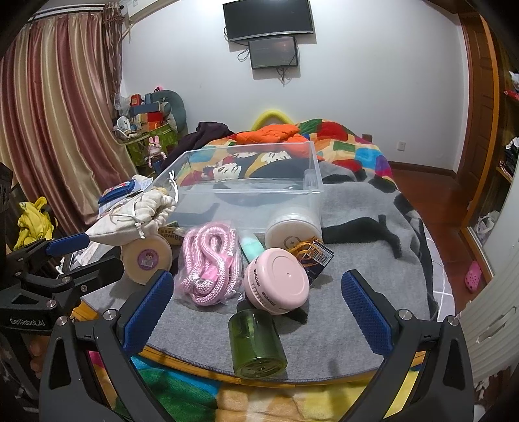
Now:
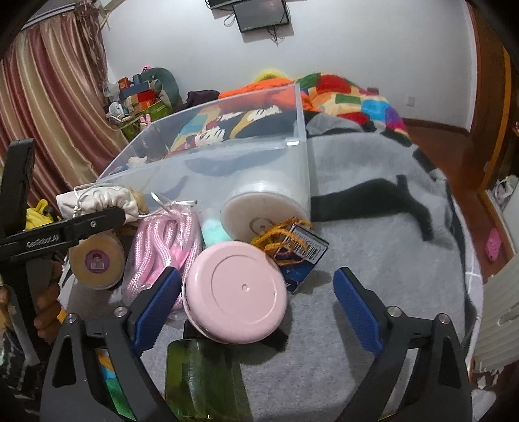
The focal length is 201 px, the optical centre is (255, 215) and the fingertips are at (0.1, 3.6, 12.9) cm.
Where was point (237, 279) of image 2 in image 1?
[284, 270]
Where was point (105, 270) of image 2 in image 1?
[152, 268]
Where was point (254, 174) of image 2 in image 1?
[289, 208]
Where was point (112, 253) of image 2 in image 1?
[162, 253]
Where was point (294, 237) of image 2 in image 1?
[314, 248]
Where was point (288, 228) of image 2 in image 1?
[311, 243]
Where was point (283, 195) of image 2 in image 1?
[310, 223]
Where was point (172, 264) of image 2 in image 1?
[224, 265]
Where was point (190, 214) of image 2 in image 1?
[232, 232]
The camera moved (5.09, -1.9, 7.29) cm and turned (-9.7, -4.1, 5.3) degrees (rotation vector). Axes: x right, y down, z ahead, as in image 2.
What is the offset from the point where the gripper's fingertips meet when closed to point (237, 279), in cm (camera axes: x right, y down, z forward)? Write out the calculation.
In image 1: (284, 270)
Lens distortion: small
Corrected for the turn = (284, 270) rotated by (9.7, 4.1, -5.3) degrees = (301, 232)
Parallax in x = 301 − 237 = 64 px
Pixels from centre = 301 − 255 = 46 px
Depth = (focal length × move right − pixels from centre × move ahead) / parallax = (201 × 5.09 − 46 × 7.29) / 64 = (1023.09 − 335.34) / 64 = 687.75 / 64 = 10.7 cm
Right of the camera = (x − centre x) × depth / focal length = (237 − 255) × 10.7 / 201 = -1.0 cm
Down from the camera = (y − centre y) × depth / focal length = (279 − 215) × 10.7 / 201 = 3.4 cm
From the fingertips = (right, down, depth) − fingertips = (-1.0, 3.4, 10.7) − (0.1, 3.6, 12.9) = (-1.1, -0.2, -2.2) cm
Between the fingers? yes
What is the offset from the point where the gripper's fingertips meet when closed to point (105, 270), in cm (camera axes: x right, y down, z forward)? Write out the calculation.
In image 1: (152, 268)
Lens distortion: too large to triangulate
Estimated depth ≈ 15.8 cm
Right of the camera ≈ -15.5 cm
Down from the camera ≈ 5.7 cm
From the fingertips = (right, down, depth) − fingertips = (-15.5, 5.7, 15.8) − (0.1, 3.6, 12.9) = (-15.6, 2.1, 2.9) cm
Between the fingers? no
